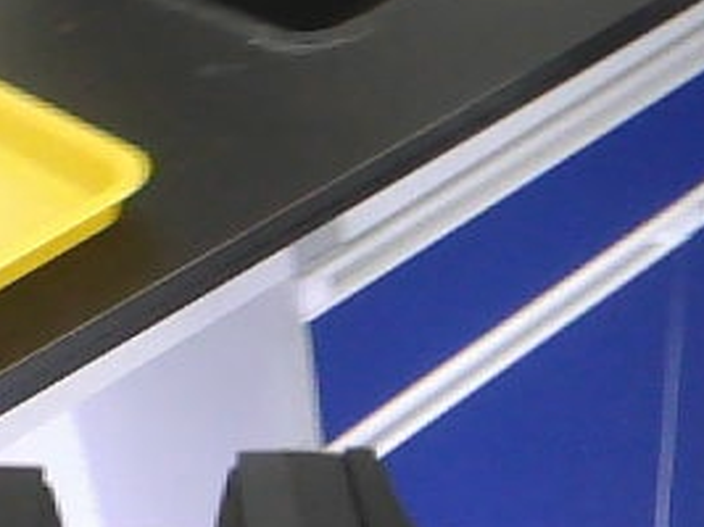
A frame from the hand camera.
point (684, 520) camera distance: 135.2 centimeters
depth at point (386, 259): 83.6 centimeters
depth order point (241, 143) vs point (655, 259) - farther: point (655, 259)
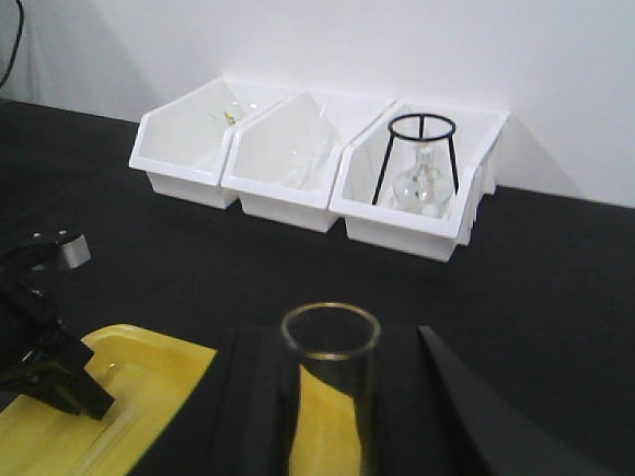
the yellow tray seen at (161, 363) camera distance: 51.1 centimeters
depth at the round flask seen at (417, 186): 68.3 centimeters
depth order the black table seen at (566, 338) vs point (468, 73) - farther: point (468, 73)
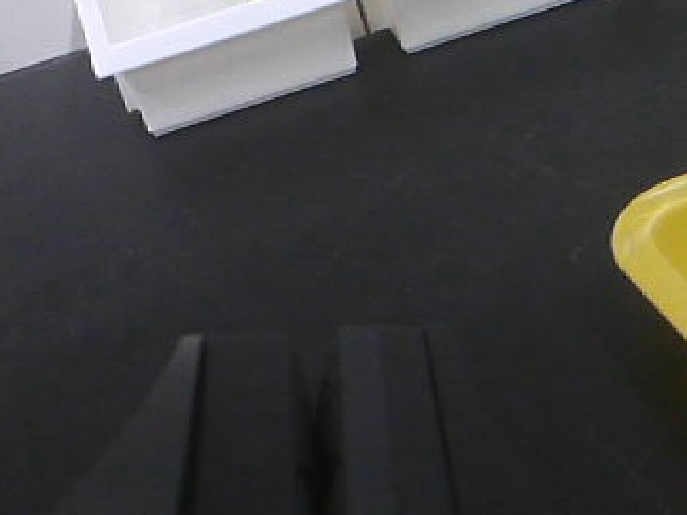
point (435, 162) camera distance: 50.4 centimeters
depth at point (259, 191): 52.6 centimeters
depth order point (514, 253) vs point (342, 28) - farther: point (342, 28)
